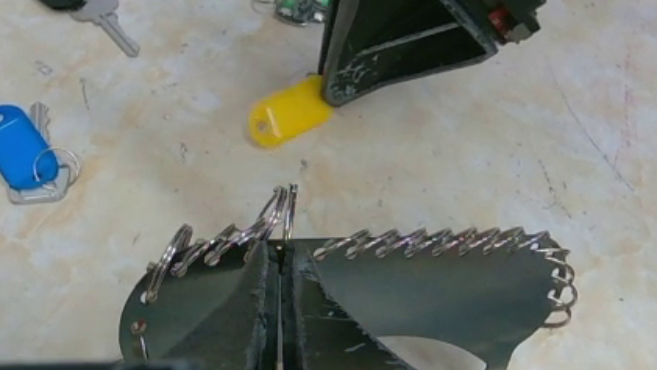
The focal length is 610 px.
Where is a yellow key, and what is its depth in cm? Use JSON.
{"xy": [280, 117], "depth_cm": 27.0}
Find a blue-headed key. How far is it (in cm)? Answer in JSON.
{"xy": [24, 158], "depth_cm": 25.3}
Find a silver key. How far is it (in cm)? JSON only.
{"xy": [100, 8], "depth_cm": 31.2}
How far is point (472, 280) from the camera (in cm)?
18.7
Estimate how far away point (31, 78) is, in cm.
28.4
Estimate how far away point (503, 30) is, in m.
0.223
